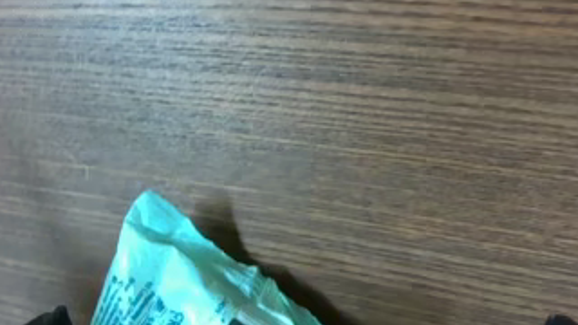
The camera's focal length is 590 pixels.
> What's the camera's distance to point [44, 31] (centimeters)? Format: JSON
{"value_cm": 18.7}
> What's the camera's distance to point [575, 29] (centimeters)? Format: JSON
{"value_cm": 13.2}
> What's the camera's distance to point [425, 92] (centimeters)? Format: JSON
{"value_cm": 14.5}
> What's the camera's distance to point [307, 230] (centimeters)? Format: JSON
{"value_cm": 15.8}
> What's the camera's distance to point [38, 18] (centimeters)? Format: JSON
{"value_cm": 18.7}
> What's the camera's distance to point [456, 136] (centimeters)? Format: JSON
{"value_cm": 14.3}
